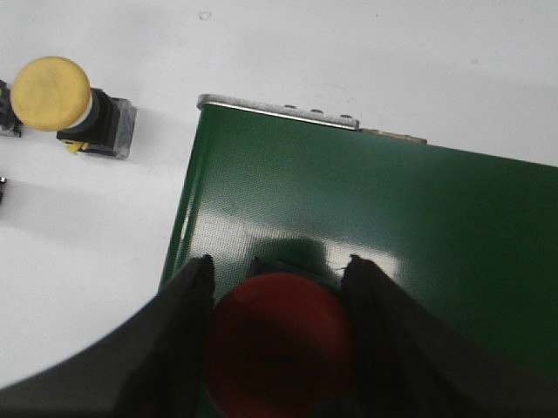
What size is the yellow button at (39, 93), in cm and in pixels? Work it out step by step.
Real size ≈ 3.7 cm
Opposite edges: (11, 93), (90, 93)
Apparent size = 90 - 11 = 79 px
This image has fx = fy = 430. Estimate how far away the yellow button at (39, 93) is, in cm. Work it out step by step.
Distance = focal length · real size / apparent size = 430 · 3.7 / 79 = 20.1 cm
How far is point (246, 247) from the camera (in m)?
0.200
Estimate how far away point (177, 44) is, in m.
0.290
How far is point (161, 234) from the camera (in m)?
0.270
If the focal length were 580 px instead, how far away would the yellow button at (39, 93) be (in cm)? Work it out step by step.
Distance = focal length · real size / apparent size = 580 · 3.7 / 79 = 27.2 cm
